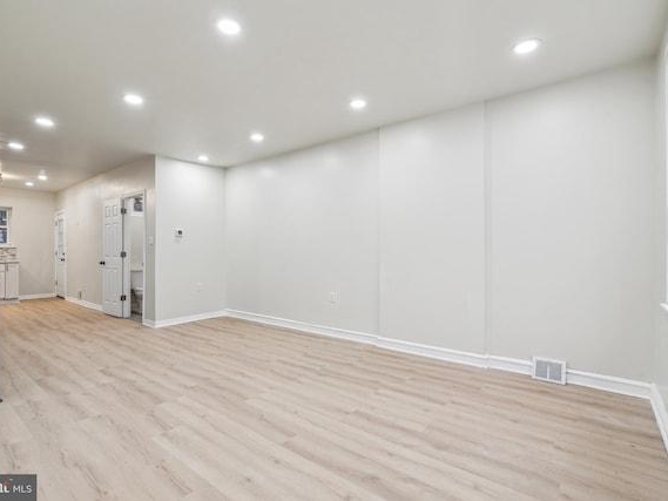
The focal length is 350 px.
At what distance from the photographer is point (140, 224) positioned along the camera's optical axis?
263 inches

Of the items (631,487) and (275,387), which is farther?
(275,387)

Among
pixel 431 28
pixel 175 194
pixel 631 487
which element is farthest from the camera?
pixel 175 194

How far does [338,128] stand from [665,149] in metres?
2.93

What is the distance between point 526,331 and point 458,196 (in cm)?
141

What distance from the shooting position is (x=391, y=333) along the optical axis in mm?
4037

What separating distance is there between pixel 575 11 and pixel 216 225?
5.30 metres

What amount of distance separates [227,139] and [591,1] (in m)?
3.80

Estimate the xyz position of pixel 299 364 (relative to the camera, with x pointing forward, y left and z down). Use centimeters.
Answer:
(354, 34, 115)

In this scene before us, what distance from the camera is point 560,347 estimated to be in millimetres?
3014

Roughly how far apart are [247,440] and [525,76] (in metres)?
3.45

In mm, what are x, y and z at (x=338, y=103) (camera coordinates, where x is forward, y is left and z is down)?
(3471, -47, -1457)

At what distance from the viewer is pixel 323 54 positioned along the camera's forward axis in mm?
2589

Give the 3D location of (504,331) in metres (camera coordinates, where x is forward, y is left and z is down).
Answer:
(3.30, -1.60, 0.76)

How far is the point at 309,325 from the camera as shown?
4904 mm

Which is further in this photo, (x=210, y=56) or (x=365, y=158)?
(x=365, y=158)

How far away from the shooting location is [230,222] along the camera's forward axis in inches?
237

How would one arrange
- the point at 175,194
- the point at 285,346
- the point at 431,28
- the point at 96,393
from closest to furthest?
the point at 431,28
the point at 96,393
the point at 285,346
the point at 175,194

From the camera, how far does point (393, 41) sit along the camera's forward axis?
2429 millimetres

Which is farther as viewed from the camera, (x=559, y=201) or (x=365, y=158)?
(x=365, y=158)

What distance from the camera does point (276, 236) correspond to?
531 cm

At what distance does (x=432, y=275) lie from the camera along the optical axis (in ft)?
12.2

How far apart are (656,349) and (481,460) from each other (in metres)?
1.67
